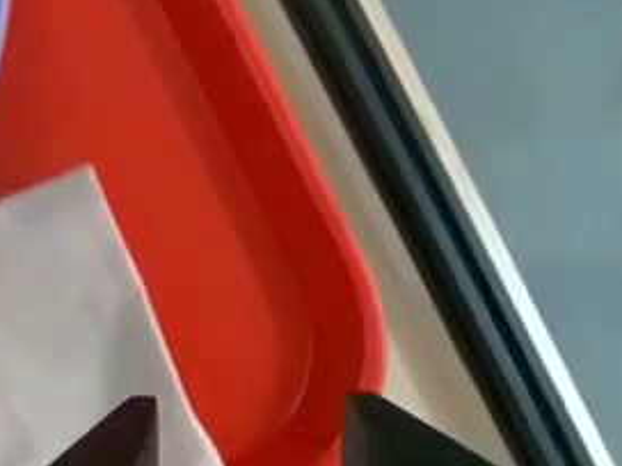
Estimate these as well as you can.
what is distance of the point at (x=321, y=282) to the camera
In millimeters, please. Somewhere near 283mm.
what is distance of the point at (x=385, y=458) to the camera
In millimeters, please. Somewhere near 84mm.
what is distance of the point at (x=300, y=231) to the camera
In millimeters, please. Somewhere near 284mm.
